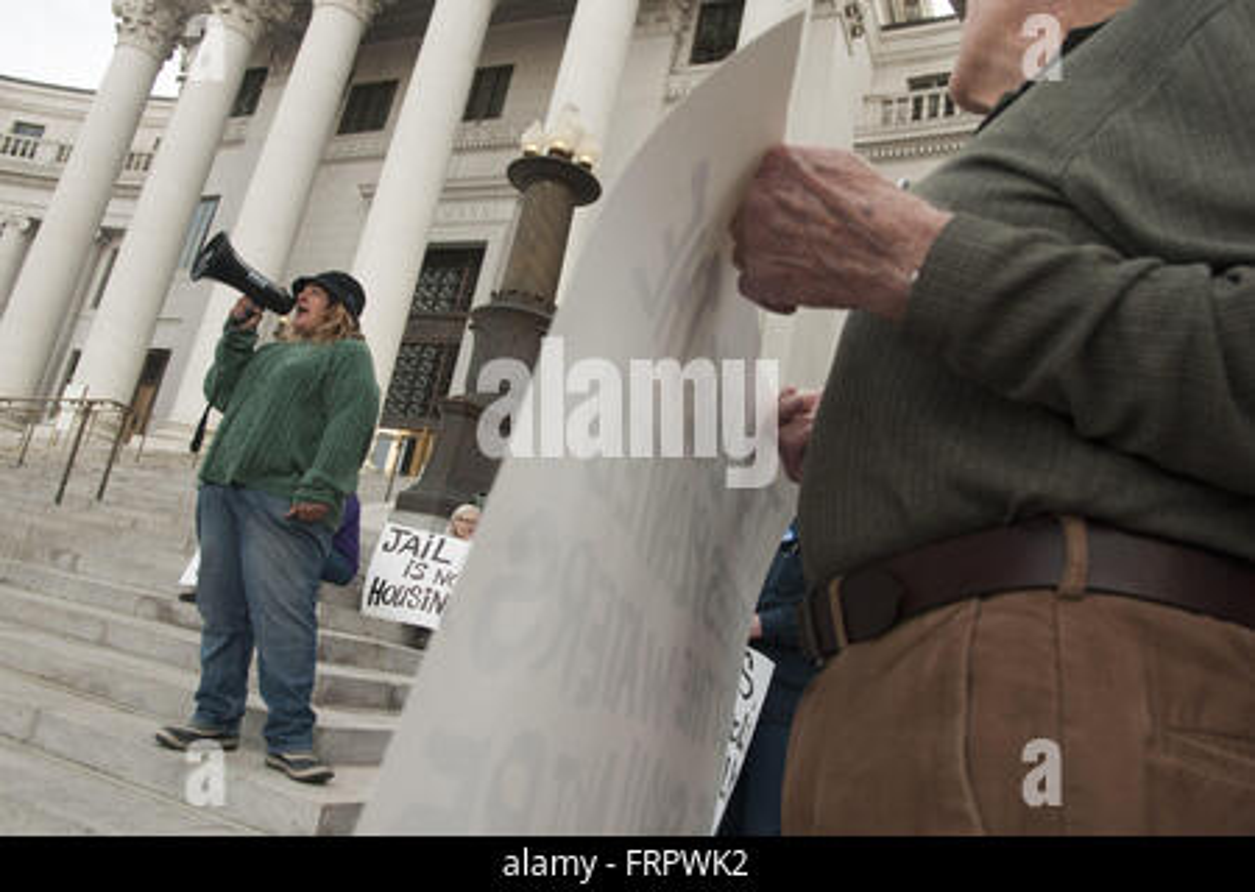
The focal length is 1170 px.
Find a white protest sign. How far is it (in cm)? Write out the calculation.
Pixel: (609, 536)
Opposite edges: (531, 832), (782, 23)
Size in pixels = sqrt((782 - 531)**2 + (832 - 23)**2) = 847 px
Real size ~ 69.5 cm
Distance = focal length * real size / size in pixels = 1170 * 69.5 / 847 = 96.0 cm
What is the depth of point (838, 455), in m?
1.113
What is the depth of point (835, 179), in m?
1.058
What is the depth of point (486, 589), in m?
0.858
